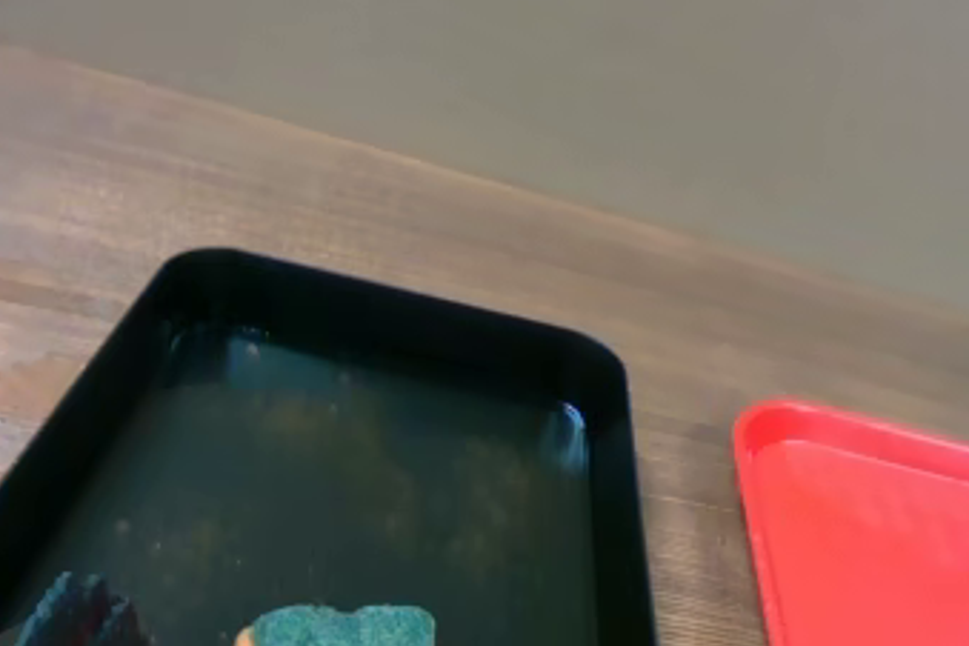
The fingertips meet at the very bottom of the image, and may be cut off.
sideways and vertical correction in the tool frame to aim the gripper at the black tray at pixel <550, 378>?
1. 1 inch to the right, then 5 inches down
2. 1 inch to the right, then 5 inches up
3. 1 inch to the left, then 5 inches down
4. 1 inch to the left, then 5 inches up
3. 1 inch to the left, then 5 inches down

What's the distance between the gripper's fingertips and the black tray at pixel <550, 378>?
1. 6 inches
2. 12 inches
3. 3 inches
2. 12 inches

